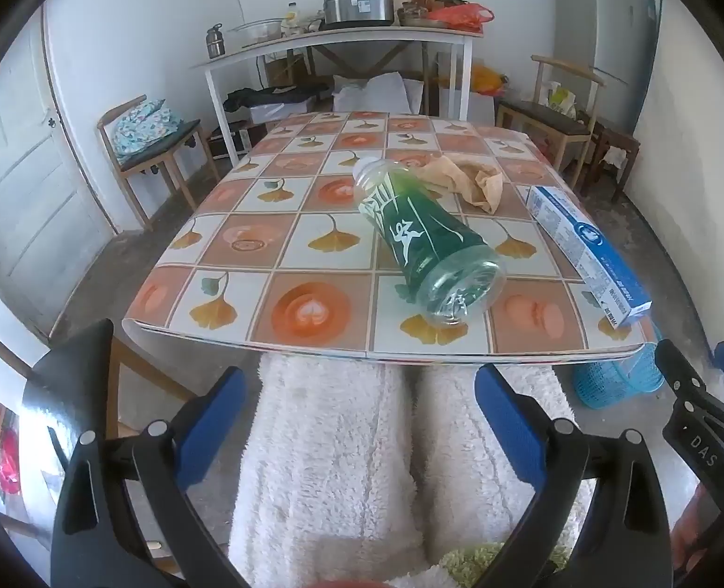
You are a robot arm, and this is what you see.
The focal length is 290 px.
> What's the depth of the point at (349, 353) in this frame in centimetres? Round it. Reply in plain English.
It's about 21 centimeters away.
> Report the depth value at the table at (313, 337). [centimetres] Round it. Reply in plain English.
I'd say 22 centimeters.
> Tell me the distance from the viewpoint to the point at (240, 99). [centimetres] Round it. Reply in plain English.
Around 108 centimeters.
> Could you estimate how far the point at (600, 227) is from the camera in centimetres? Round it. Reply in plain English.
That's 103 centimeters.
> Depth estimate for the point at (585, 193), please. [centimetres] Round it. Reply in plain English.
About 119 centimeters.
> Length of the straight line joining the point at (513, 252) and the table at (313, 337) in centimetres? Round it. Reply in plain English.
That's roughly 22 centimeters.
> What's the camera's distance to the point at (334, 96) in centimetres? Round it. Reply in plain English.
Estimated at 118 centimeters.
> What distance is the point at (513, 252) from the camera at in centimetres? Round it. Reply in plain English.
27 centimeters from the camera.
